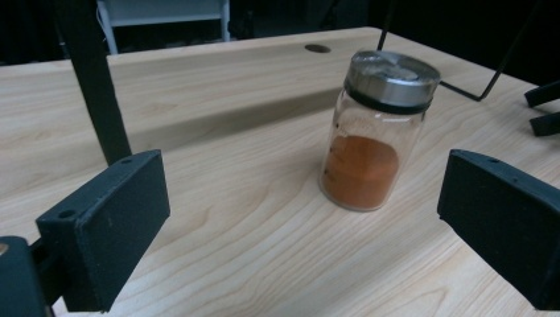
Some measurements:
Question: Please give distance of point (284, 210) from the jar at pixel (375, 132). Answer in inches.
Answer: 4.1

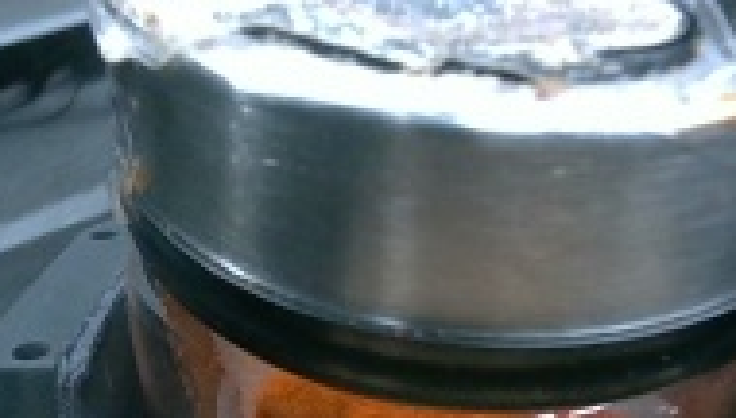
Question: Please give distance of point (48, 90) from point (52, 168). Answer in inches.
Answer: 16.8

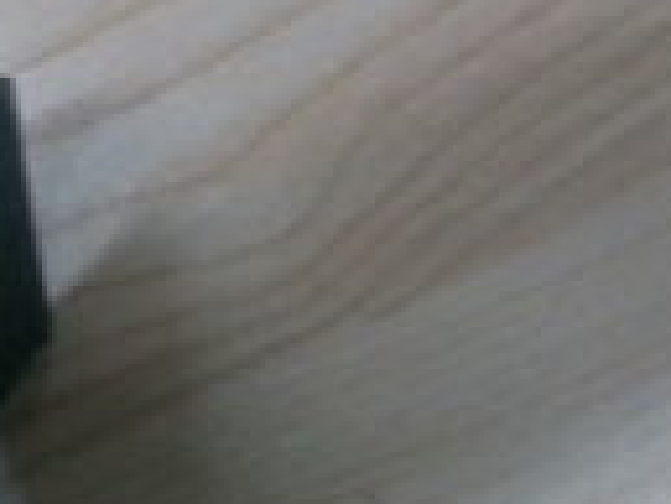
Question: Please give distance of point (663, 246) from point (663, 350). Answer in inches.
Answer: 0.4

